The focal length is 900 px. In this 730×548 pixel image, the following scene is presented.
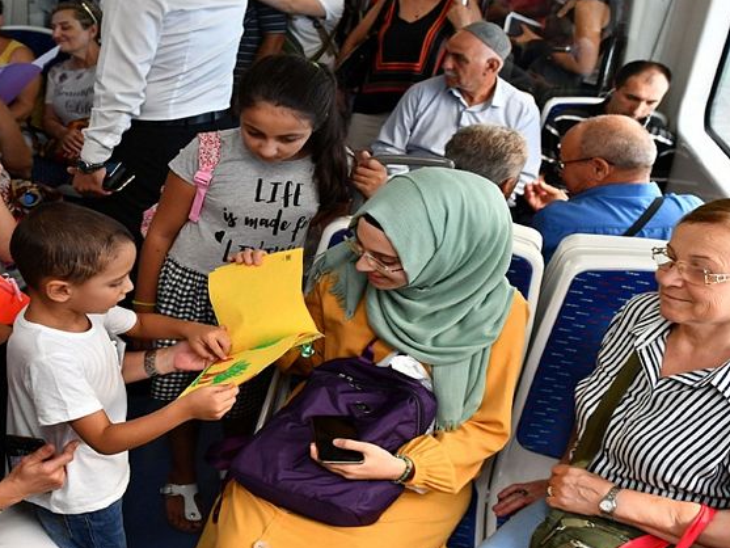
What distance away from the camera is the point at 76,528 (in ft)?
7.44

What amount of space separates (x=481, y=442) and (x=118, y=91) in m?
1.72

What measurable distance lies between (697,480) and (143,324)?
1.51 meters

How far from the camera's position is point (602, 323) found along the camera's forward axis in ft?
8.04

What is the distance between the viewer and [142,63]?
119 inches

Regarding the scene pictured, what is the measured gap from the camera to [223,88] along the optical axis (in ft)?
11.2

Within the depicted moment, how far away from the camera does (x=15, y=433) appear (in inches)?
88.3

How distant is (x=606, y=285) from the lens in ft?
7.90

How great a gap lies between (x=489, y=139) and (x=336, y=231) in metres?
0.71

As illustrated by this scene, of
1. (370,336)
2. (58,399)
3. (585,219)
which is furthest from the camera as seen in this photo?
(585,219)

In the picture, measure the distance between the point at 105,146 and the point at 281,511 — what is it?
5.07ft

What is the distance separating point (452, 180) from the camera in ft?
7.40

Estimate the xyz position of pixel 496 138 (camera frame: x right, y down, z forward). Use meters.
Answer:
(0.43, -0.44, 2.98)

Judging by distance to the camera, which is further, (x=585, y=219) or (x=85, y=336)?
(x=585, y=219)

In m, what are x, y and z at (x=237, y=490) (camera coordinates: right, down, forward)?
(-0.33, 0.56, 2.32)

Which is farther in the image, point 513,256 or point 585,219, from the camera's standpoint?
point 585,219

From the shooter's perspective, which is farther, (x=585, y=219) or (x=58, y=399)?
(x=585, y=219)

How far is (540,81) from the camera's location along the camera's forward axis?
16.7 feet

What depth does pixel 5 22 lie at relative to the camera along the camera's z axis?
20.5 feet

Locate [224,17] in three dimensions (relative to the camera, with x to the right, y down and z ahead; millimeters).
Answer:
(-502, -918, 3198)

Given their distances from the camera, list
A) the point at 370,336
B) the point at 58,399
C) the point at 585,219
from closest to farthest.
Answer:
the point at 58,399
the point at 370,336
the point at 585,219

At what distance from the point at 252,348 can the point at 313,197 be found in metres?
0.65

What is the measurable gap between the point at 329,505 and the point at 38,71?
367 cm
